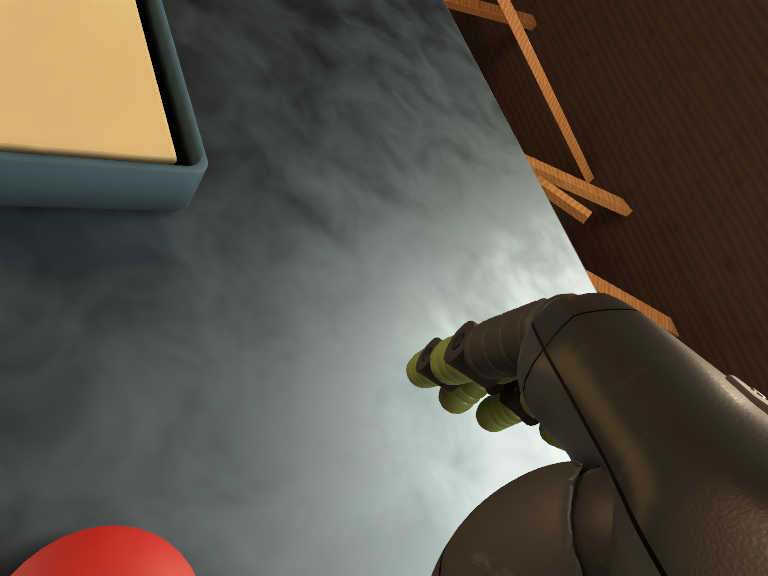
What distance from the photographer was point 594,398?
0.102 metres

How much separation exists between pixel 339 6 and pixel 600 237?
62.54 inches

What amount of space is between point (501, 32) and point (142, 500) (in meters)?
2.301

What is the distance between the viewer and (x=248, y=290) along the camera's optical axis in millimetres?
340

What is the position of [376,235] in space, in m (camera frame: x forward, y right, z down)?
(0.422, -0.005, -0.038)

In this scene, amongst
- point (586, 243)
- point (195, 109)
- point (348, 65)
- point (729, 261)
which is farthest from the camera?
point (586, 243)

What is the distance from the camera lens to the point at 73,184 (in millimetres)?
287

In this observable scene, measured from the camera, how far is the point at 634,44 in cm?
181.4

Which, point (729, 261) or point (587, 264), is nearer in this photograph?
point (729, 261)

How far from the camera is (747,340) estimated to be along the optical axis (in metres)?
1.608

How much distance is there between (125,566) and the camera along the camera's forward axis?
22.6 cm

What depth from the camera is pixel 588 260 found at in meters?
1.979

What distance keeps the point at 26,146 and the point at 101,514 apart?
0.170 m

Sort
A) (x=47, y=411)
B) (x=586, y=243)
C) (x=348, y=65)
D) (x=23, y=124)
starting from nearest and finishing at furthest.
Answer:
1. (x=47, y=411)
2. (x=23, y=124)
3. (x=348, y=65)
4. (x=586, y=243)

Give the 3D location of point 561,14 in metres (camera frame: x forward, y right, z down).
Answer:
(2.010, 0.614, -0.946)

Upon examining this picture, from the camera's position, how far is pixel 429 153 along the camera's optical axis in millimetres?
510

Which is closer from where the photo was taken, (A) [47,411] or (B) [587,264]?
(A) [47,411]

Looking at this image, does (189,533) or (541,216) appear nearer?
(189,533)

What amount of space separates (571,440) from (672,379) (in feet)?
0.067

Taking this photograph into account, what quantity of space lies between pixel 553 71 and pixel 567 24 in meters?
0.155

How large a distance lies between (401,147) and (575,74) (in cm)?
173.0

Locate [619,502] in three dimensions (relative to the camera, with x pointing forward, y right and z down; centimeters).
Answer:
(8.4, 3.4, 3.1)

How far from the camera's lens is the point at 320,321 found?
1.170 ft
